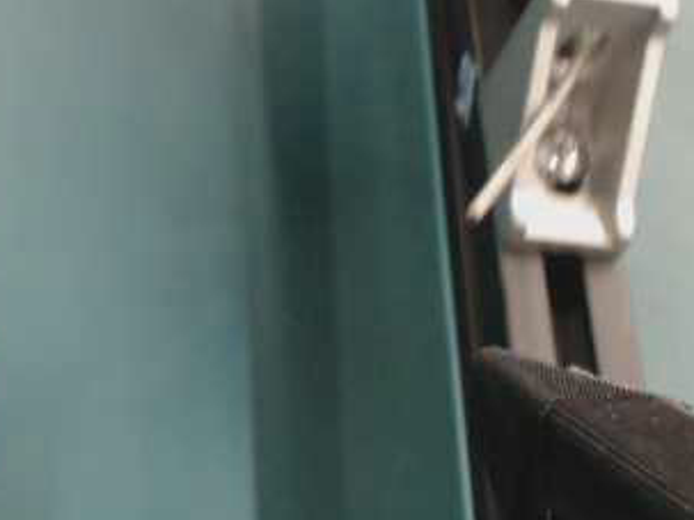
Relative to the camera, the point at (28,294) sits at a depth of 22.5 centimetres.
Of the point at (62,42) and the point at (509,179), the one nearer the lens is the point at (509,179).
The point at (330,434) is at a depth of 22.8 centimetres.
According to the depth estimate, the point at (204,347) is 22.9 centimetres from the camera.
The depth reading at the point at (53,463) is 21.1 centimetres.
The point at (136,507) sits 21.2 centimetres from the camera.
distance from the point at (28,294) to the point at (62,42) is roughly 5.2 centimetres
